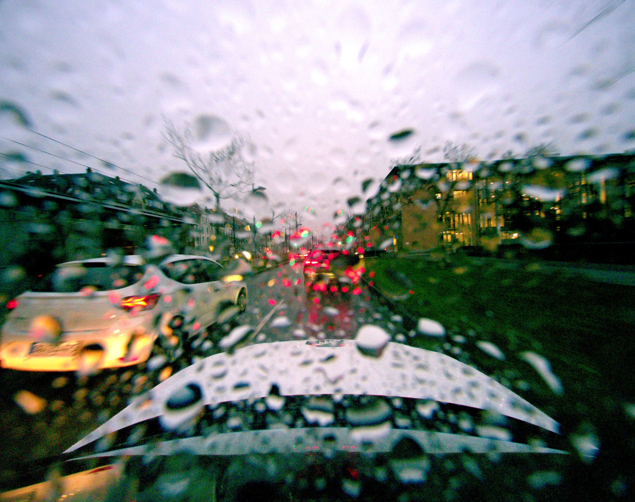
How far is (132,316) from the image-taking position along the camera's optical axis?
98.5 inches

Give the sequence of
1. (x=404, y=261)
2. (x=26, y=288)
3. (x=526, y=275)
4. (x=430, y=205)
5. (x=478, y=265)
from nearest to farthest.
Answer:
(x=26, y=288) → (x=526, y=275) → (x=478, y=265) → (x=404, y=261) → (x=430, y=205)

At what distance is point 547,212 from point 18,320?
2608 cm

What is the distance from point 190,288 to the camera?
11.9ft

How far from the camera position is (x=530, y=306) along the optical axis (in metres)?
4.85

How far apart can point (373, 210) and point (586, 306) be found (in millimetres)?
21384

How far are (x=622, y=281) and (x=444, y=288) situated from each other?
443 cm

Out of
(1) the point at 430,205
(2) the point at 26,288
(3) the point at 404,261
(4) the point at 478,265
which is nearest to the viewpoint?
(2) the point at 26,288

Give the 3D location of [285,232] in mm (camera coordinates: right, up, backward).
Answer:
(-4989, 2297, -32320)

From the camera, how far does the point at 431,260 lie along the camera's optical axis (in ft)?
50.0

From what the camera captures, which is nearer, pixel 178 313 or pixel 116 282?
pixel 116 282

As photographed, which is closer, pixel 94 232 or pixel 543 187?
pixel 94 232

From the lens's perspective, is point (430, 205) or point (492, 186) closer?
point (492, 186)

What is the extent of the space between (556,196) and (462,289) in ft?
60.8

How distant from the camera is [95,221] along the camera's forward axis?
17.8ft

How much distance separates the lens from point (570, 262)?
1092cm

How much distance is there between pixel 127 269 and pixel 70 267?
45 cm

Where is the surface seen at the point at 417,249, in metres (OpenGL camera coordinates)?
(15.38, 0.06, -38.38)

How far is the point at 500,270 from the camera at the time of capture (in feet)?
30.8

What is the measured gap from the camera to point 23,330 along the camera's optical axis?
2.01m

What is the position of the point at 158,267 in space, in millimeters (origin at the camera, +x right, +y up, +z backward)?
(-2170, -234, -3155)

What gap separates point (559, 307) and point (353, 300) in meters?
5.13

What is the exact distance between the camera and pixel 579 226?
60.7 ft
